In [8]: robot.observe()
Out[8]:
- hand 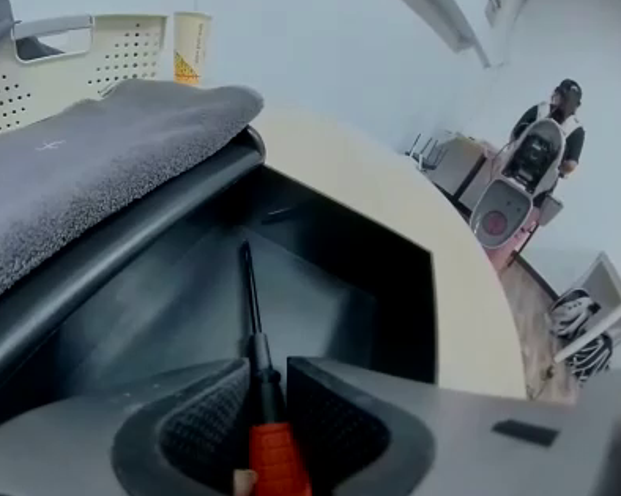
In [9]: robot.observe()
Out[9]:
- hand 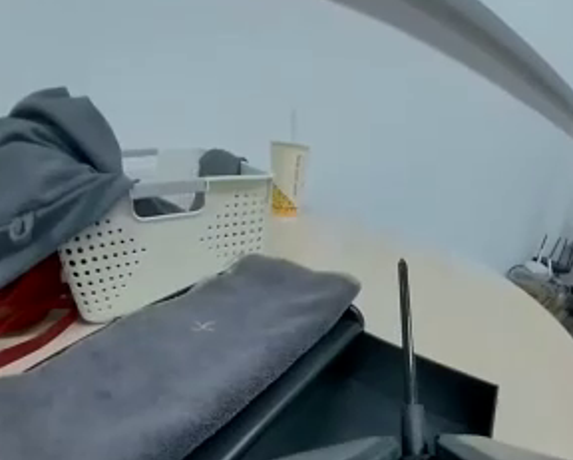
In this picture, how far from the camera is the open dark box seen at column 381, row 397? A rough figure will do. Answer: ~0.21 m
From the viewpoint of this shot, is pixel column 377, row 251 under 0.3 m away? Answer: no
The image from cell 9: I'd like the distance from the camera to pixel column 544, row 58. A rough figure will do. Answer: ~0.91 m
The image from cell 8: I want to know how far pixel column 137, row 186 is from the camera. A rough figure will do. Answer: ~0.06 m
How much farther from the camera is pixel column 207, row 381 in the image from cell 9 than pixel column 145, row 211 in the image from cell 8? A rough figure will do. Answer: 0.09 m
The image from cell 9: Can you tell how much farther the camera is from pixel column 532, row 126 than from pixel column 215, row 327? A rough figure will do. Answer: ~1.01 m
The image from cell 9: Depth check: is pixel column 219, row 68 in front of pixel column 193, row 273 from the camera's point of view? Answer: no
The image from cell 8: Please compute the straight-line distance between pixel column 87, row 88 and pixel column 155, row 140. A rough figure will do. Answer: ~0.19 m
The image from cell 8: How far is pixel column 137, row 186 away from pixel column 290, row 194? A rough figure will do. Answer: ~0.08 m
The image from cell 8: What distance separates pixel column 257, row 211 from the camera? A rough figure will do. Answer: ~0.14 m
